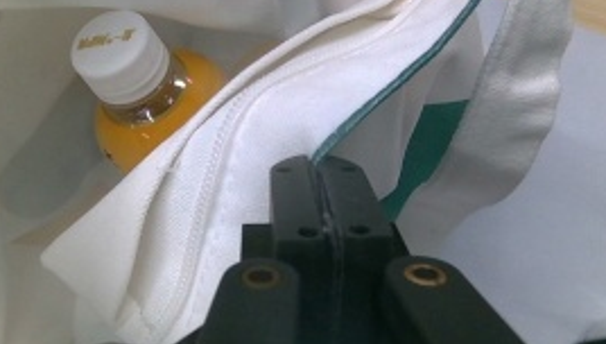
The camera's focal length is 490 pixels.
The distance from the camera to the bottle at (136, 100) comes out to 16.9 cm.
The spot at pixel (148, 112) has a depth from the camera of 17.6 cm.
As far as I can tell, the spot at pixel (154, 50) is 16.5 cm from the camera.
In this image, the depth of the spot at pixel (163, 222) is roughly 11.0 cm.
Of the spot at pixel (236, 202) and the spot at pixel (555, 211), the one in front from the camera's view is the spot at pixel (236, 202).
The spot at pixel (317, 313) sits 7.7 cm from the camera.
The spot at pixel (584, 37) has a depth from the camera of 32.4 cm.
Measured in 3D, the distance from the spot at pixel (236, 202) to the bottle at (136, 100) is 8.5 cm.
